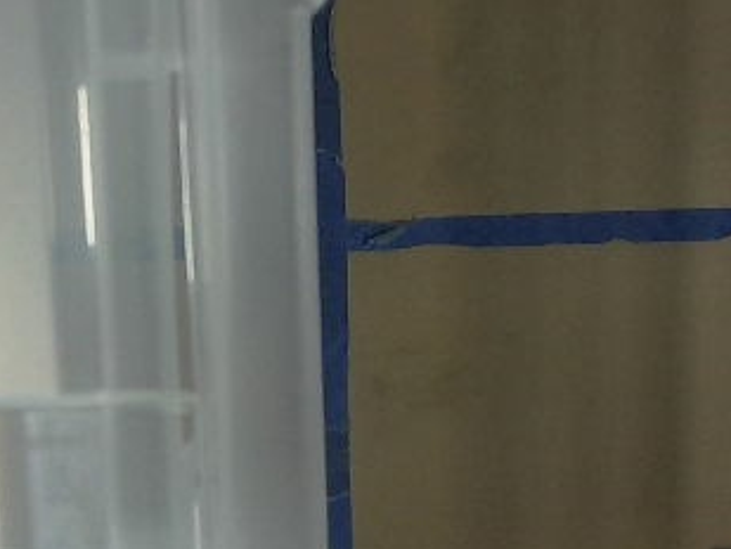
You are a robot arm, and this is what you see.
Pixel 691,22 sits 32.3 cm from the camera.
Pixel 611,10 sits 32.1 cm from the camera.
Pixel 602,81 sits 32.6 cm from the camera.
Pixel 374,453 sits 35.1 cm from the camera.
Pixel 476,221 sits 33.4 cm from the camera.
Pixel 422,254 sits 33.6 cm from the camera.
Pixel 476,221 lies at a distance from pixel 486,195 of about 0.8 cm.
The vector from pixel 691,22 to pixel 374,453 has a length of 16.1 cm.
